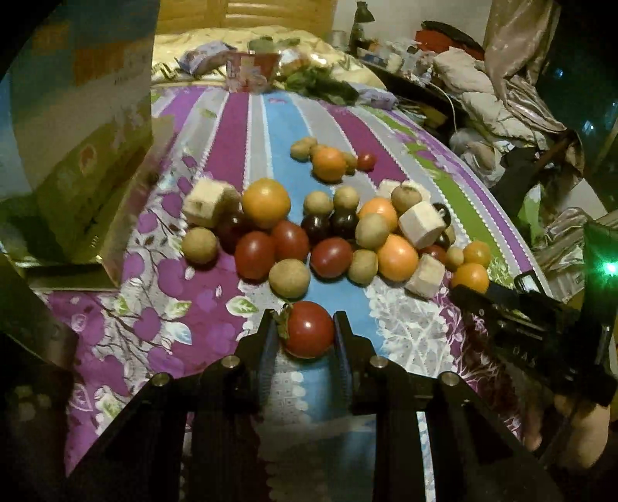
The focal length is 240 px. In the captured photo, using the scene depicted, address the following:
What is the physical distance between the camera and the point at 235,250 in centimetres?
15.1

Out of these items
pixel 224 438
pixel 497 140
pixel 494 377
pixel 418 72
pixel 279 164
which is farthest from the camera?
pixel 418 72

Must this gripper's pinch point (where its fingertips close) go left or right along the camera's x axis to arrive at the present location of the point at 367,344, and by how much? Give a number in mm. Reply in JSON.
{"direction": "right", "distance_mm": 24}

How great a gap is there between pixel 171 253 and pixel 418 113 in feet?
4.487

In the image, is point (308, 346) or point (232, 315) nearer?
point (308, 346)

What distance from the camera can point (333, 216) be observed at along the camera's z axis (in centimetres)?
18.5

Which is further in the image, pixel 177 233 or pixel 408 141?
pixel 408 141

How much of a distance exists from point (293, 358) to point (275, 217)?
3.71 inches

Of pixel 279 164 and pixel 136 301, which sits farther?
pixel 279 164

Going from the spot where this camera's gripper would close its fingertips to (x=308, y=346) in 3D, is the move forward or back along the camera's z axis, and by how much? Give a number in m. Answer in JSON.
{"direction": "back", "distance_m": 0.024}

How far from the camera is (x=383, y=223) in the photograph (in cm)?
16.9

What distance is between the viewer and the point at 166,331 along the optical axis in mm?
115

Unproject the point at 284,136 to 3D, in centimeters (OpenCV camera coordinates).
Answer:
(-3.3, -16.6, 29.5)

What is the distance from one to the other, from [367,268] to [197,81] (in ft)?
1.958

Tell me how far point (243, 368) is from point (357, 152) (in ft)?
1.010

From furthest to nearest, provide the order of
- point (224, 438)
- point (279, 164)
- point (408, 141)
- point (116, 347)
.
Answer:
point (408, 141) → point (279, 164) → point (116, 347) → point (224, 438)

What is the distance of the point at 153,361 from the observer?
0.338ft

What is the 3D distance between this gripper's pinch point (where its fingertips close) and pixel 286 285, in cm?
2.7

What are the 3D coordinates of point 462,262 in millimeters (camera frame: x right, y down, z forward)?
(155, 5, 203)

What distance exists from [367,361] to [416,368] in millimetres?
87

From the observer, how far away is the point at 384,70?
790 mm

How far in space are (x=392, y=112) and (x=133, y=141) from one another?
641 mm

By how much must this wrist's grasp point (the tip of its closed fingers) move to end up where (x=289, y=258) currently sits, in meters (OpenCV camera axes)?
(-0.012, -0.034, 0.027)

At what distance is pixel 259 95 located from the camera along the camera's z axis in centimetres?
40.9

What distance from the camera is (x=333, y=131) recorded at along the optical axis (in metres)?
0.335

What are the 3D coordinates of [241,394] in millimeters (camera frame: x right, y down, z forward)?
(-22, 44, 65)

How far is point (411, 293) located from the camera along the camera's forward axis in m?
0.180
